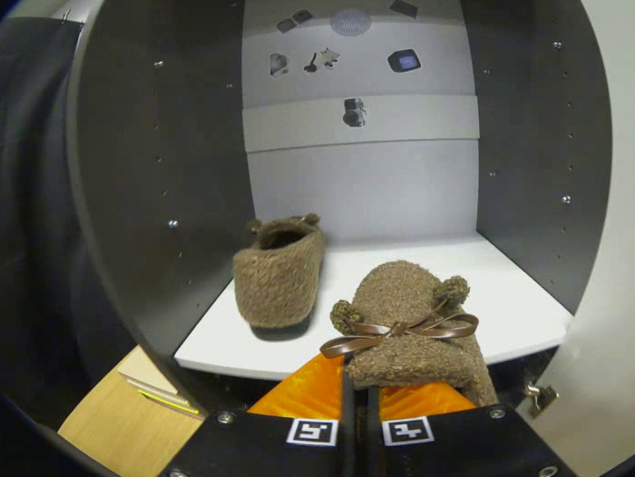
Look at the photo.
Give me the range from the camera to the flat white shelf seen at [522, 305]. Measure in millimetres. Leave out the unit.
207
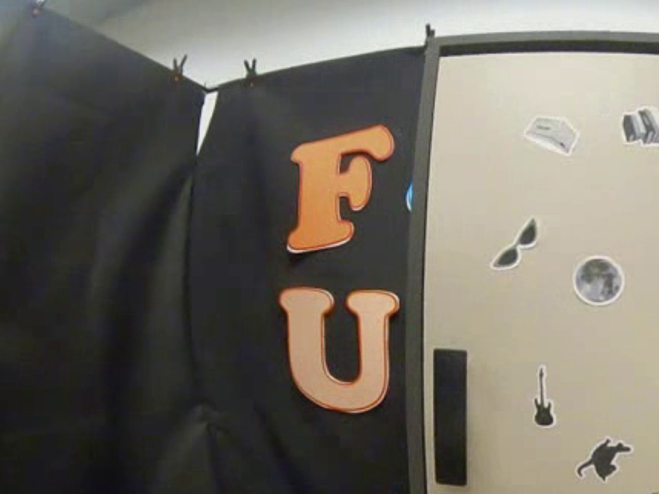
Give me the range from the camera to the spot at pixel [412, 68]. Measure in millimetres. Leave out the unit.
1128
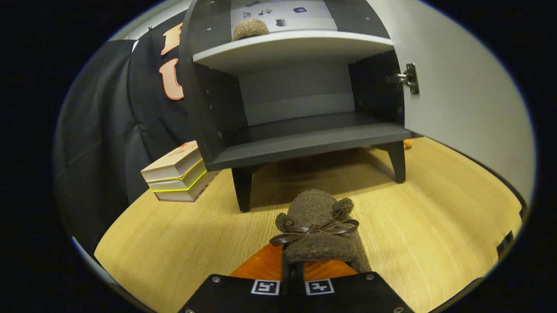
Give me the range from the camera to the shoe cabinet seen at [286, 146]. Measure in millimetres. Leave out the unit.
232
